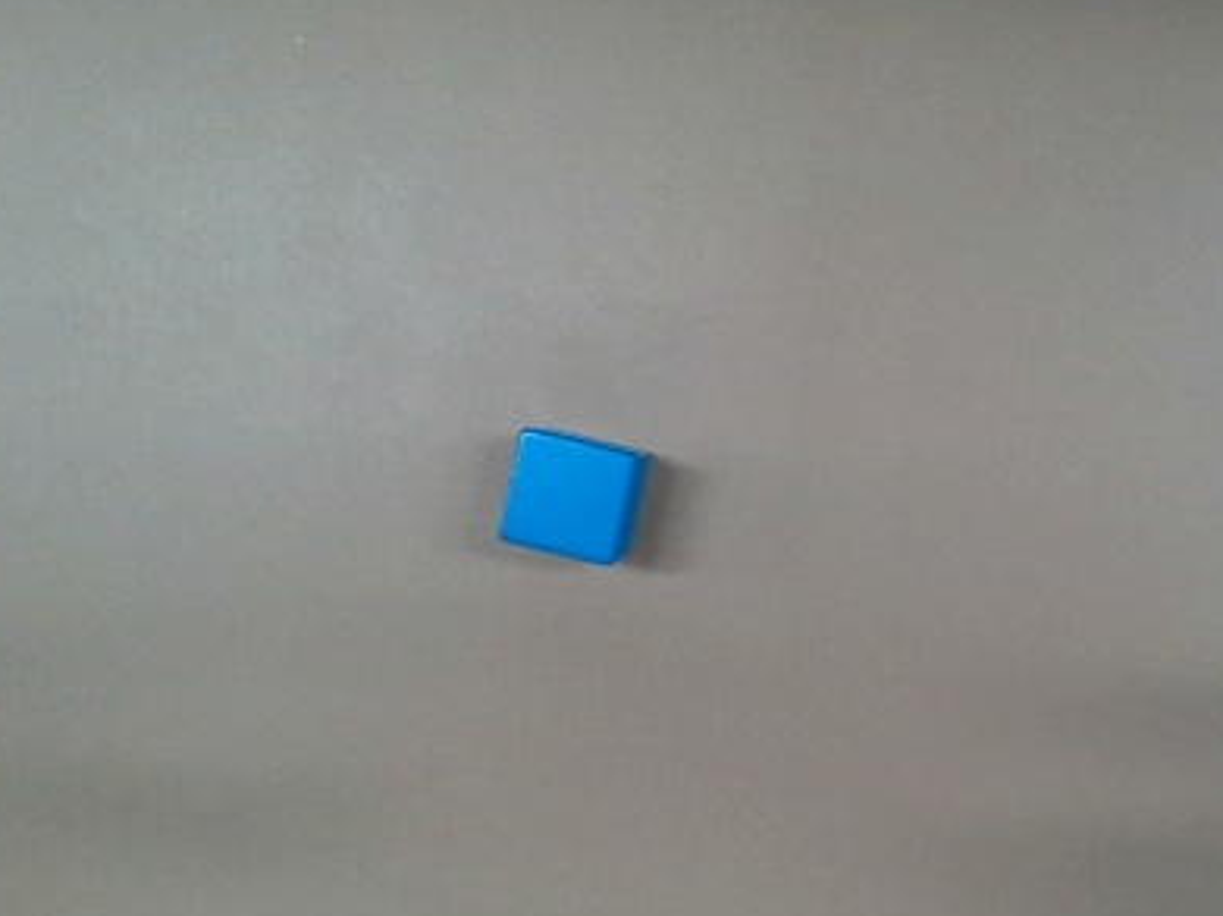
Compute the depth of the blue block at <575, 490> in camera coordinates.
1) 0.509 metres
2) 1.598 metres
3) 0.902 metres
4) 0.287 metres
1) 0.509 metres
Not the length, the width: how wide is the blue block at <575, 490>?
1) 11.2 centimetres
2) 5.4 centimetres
2) 5.4 centimetres
